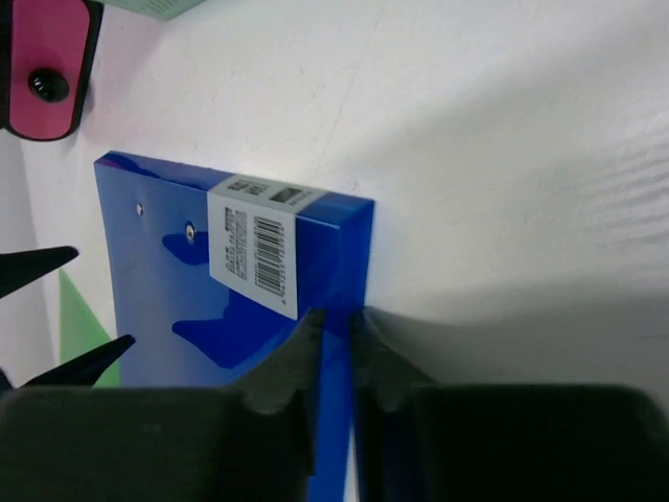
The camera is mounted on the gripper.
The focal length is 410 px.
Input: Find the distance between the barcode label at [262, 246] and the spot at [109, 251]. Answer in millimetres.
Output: 265 millimetres
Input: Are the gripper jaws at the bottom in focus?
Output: No, the dark jaws at the bottom edge look blurry.
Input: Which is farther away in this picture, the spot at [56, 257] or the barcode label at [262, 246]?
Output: the spot at [56, 257]
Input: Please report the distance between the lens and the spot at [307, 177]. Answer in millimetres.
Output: 163 millimetres
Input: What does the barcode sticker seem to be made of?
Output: Paper, by the look of it
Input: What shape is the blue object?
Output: A flat rectangular box
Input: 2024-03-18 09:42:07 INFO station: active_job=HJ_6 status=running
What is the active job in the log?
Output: The active job is HJ_6.
